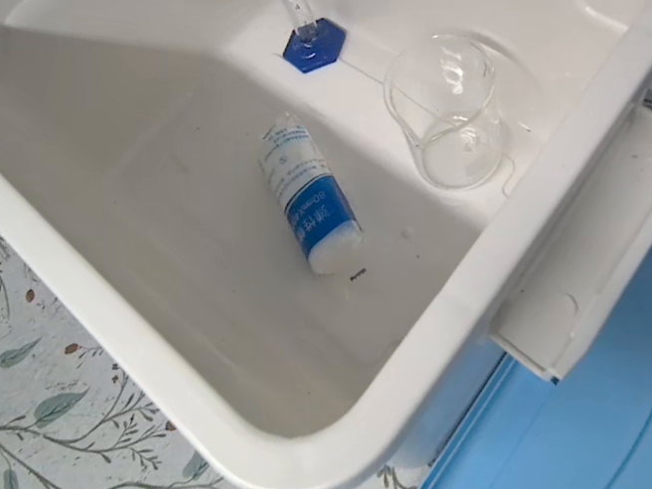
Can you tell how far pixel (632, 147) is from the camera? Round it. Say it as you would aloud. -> Twenty centimetres.
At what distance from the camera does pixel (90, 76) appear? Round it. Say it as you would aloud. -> Forty-two centimetres.
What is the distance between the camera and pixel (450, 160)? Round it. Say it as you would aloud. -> Thirty-nine centimetres.
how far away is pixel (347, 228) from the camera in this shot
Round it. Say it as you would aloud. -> Thirty-six centimetres.
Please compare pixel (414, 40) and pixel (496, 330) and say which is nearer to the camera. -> Pixel (496, 330).
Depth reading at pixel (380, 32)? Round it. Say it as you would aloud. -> Forty-three centimetres.
